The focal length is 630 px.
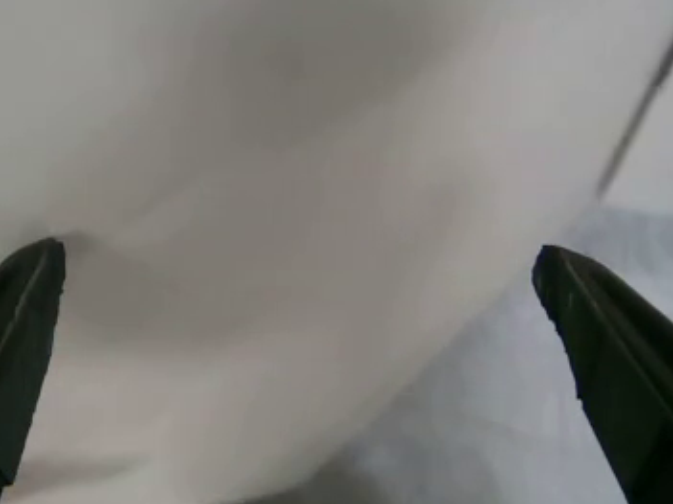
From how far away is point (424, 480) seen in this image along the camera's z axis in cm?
70.6

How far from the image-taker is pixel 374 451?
0.729 metres

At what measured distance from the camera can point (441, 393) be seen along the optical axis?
73.3cm

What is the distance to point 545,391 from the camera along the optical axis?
2.330 feet

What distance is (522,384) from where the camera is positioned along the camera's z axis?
71.8 centimetres

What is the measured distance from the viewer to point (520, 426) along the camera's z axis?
0.704 metres

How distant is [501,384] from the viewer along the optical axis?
72.3cm

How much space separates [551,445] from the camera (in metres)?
0.692

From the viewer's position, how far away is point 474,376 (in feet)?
2.400
